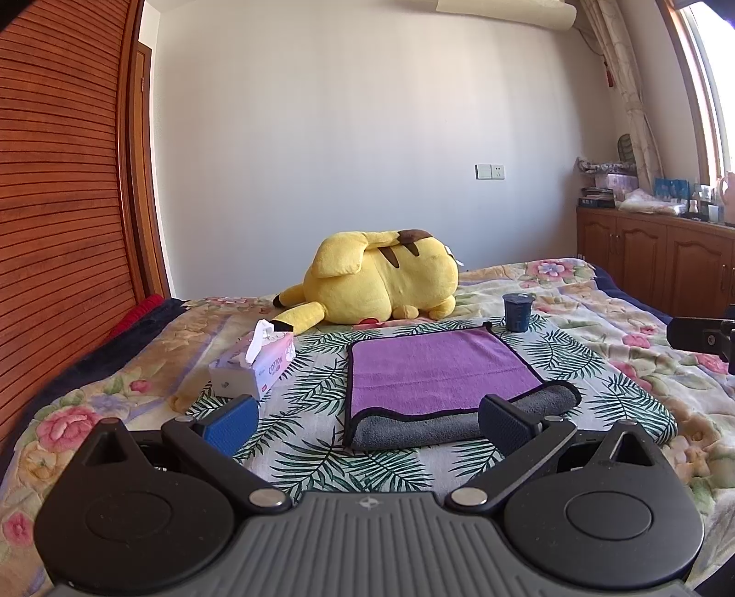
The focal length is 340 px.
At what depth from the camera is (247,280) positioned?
1.848 m

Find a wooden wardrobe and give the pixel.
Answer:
(60, 207)

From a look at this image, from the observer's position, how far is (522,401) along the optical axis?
1.281ft

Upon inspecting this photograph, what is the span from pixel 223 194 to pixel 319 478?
1770mm

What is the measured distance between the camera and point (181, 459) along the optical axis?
74 mm

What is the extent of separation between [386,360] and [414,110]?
61.44 inches

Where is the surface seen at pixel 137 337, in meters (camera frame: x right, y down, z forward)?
(-0.566, 0.046, 0.691)

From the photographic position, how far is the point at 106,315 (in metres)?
0.688

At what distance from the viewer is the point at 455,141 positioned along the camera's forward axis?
163.2 centimetres

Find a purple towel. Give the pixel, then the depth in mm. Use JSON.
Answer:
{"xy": [437, 368], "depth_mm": 531}

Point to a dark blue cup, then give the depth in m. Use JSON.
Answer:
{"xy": [518, 312], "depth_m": 0.629}

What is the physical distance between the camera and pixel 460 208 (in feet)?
5.748

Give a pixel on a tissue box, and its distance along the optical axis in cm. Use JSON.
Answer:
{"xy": [253, 368], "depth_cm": 46.6}

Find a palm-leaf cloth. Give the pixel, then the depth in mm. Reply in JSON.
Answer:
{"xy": [313, 368], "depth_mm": 576}

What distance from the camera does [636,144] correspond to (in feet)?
4.150

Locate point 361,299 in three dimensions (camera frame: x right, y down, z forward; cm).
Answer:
(-2.1, -4.4, 78.9)

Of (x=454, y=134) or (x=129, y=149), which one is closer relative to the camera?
(x=129, y=149)

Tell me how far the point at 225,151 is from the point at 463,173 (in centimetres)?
131.1

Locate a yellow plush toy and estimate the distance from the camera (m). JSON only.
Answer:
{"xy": [381, 280], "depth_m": 0.810}

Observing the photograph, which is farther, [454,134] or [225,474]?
[454,134]

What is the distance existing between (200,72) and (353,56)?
2.923ft

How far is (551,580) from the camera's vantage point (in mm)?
36
